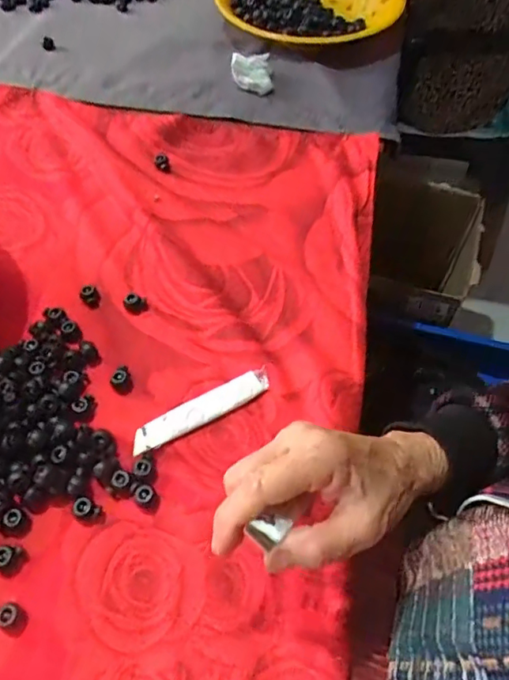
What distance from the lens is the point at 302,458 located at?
10.86 inches

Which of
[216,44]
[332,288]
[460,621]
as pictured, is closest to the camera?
[460,621]

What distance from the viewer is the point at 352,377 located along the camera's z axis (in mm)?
421

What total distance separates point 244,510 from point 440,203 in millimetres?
781

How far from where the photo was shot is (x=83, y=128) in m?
0.57

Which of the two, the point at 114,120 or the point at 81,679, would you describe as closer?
the point at 81,679

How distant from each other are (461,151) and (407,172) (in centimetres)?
11.0

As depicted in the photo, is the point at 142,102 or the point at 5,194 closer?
the point at 5,194

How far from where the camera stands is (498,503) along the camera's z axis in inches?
11.28

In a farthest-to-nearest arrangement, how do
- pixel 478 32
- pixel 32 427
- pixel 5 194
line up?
pixel 478 32 → pixel 5 194 → pixel 32 427

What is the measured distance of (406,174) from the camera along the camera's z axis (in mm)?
1075

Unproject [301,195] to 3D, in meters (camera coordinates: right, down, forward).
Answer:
(0.047, -0.145, 0.541)

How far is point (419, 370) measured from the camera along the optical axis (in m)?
0.77

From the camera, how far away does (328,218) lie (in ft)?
1.70

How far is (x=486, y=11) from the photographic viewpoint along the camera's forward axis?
34.27 inches

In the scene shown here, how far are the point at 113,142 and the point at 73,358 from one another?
0.898 feet

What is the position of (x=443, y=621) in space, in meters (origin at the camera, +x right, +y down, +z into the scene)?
(0.098, 0.145, 0.281)

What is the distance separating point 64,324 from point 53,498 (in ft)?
0.47

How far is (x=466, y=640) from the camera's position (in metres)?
0.26

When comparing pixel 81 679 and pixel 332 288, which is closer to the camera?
pixel 81 679

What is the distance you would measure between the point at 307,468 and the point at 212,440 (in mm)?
127

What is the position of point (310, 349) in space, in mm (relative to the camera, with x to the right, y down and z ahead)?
(45, 8, 432)

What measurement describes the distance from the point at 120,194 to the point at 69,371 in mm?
197
